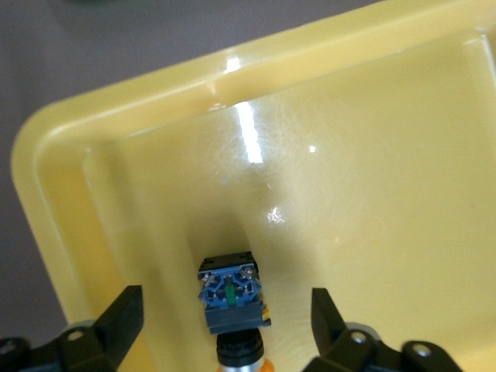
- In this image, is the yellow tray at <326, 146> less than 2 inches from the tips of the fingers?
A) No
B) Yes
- A
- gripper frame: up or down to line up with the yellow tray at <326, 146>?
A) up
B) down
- A
